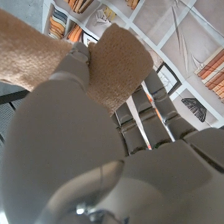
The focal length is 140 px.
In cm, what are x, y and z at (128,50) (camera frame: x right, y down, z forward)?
(1.5, -4.8, 11.9)

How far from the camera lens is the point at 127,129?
0.129 m

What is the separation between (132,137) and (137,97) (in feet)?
0.123

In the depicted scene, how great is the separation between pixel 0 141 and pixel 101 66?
1315 mm

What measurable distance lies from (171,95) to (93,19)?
1.542ft

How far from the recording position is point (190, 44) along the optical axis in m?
0.482

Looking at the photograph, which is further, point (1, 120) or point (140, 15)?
point (1, 120)

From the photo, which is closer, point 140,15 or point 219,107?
point 219,107

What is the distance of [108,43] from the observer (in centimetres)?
11.8

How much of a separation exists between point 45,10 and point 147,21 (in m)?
0.670

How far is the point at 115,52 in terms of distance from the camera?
0.118 meters

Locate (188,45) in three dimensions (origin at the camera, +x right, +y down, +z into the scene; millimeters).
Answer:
(273, -219, 486)

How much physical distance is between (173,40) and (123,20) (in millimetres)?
214

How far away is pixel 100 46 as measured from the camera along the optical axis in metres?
0.119

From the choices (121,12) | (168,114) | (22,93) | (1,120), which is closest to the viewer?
(168,114)

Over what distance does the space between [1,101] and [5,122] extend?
19.7 cm

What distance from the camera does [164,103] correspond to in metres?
0.117

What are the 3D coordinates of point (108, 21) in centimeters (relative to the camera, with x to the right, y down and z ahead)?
(-1.2, -35.8, 60.8)

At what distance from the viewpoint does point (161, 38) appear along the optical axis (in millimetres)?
527

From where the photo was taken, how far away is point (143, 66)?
122mm

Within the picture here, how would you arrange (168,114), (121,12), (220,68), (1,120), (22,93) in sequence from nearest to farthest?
(168,114) → (220,68) → (121,12) → (1,120) → (22,93)

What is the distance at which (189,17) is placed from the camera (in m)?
0.464

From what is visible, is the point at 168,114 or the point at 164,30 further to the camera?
the point at 164,30
